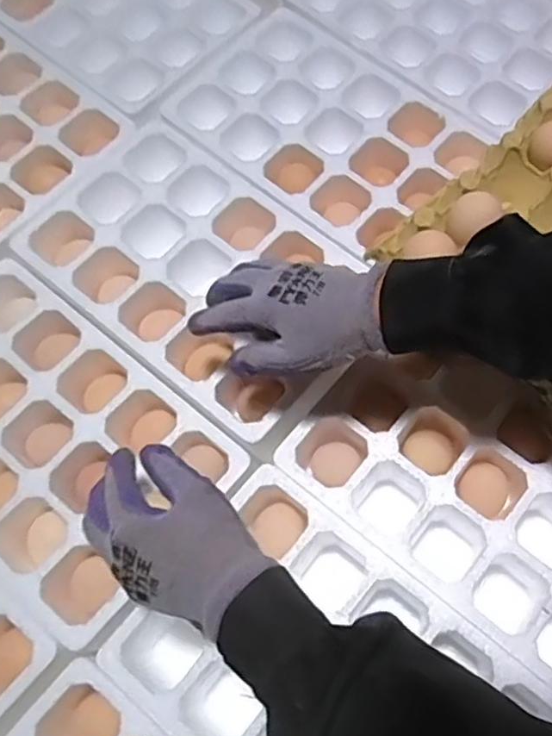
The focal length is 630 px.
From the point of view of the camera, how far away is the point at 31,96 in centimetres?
70.4

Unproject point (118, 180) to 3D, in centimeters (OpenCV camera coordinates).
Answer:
(-13.4, -17.0, 63.4)

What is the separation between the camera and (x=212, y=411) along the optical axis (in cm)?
52.2

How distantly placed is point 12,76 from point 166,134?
0.636 feet

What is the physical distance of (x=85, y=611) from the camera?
49.6 centimetres

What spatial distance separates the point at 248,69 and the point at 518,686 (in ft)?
2.011

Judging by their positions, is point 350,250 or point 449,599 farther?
point 350,250

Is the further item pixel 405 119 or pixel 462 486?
pixel 405 119

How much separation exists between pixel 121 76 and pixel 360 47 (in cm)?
24.1

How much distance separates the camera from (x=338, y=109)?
2.076 ft

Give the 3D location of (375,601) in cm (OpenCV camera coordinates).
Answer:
(8.7, 19.4, 50.4)

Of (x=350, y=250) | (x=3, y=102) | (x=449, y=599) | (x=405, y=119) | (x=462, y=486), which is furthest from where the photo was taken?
(x=3, y=102)

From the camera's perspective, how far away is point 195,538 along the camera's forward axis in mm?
374

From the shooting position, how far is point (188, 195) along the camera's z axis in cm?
61.7

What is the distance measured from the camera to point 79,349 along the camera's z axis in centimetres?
56.7

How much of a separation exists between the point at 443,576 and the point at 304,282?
270mm

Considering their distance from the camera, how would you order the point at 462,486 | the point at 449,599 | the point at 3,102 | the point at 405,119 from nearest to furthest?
the point at 449,599, the point at 462,486, the point at 405,119, the point at 3,102

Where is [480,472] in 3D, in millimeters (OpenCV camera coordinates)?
(170, 86, 486)

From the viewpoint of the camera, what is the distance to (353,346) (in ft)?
1.312

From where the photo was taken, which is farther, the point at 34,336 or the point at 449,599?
the point at 34,336

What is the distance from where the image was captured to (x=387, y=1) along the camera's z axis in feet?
2.253

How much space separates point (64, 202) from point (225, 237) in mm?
151

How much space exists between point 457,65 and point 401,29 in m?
0.076
